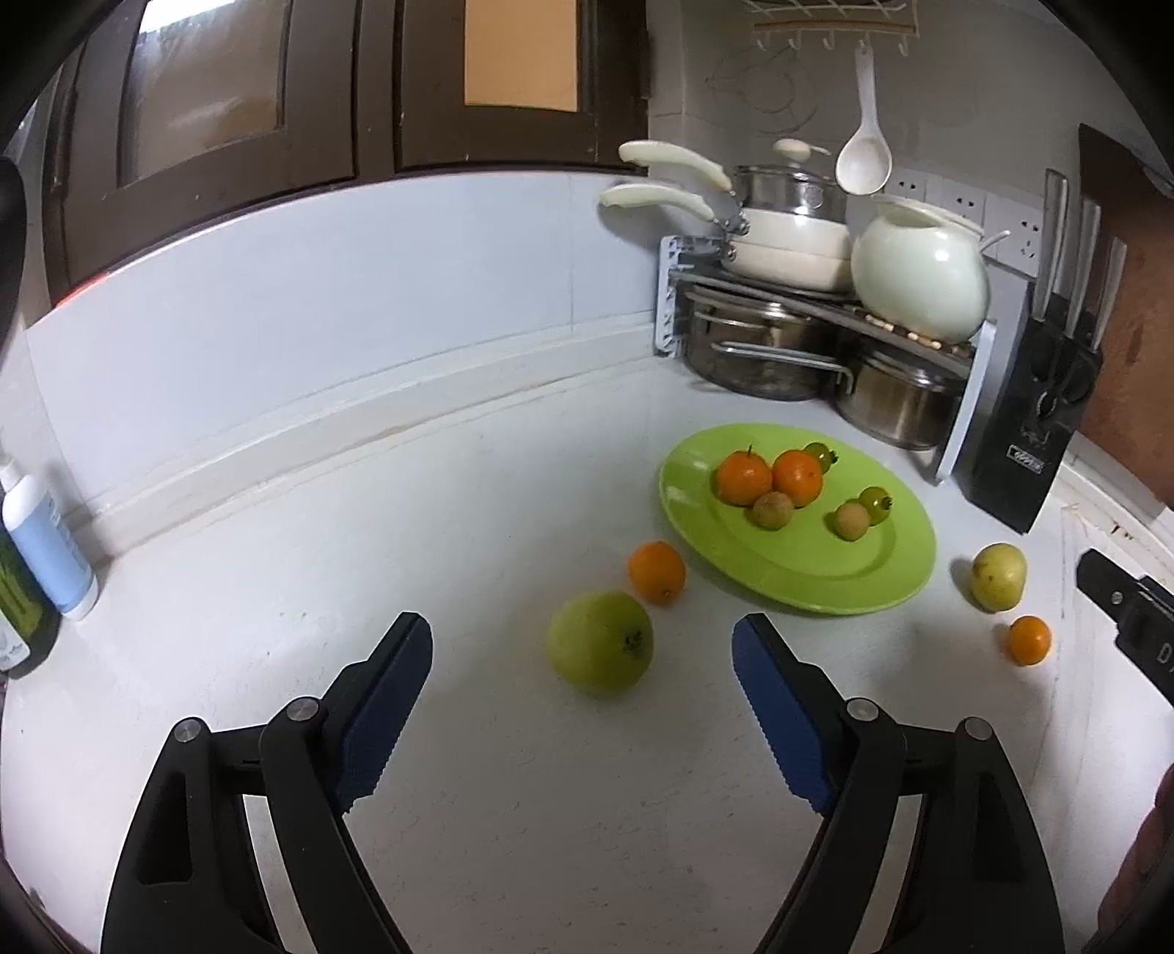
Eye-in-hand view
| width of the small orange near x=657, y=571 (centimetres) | 3.2 |
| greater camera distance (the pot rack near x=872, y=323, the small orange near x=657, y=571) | pot rack |
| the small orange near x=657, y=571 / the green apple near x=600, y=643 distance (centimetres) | 7.0 |
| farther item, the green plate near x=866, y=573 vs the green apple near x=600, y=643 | green plate |
